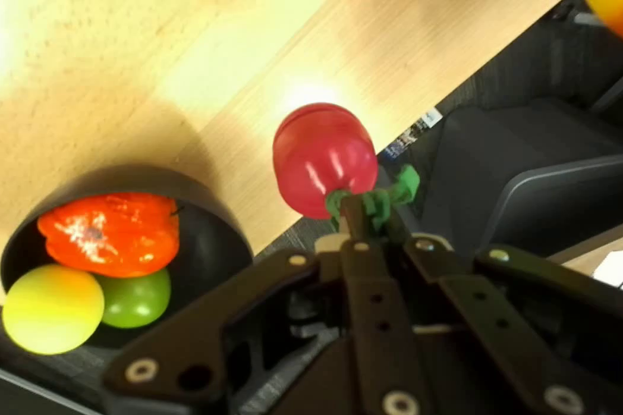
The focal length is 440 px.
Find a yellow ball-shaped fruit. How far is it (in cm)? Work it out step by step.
Location: (54, 299)
Edge pixels: (42, 354), (64, 266)
Apparent size = √((64 - 42)² + (354 - 266)²) = 91 px
Actual size ≈ 5.8 cm
Distance from the camera = focal length · actual size / apparent size = 440 · 5.8 / 91 = 28.0 cm
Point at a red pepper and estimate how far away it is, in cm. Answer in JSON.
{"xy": [112, 232], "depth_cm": 27.8}
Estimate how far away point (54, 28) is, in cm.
25.6
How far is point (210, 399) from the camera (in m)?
0.076
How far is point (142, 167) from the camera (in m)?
0.306
